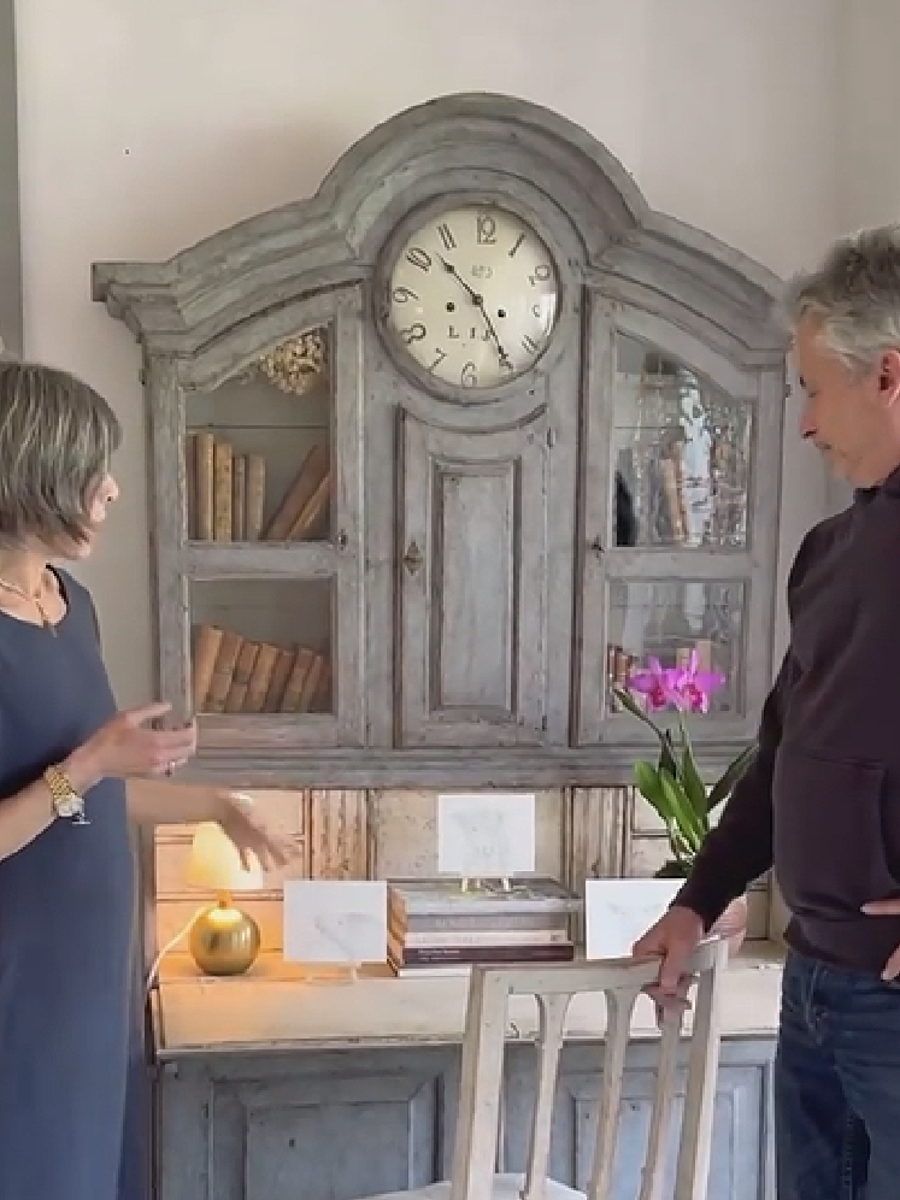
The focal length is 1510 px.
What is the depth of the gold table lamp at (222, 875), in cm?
226.8
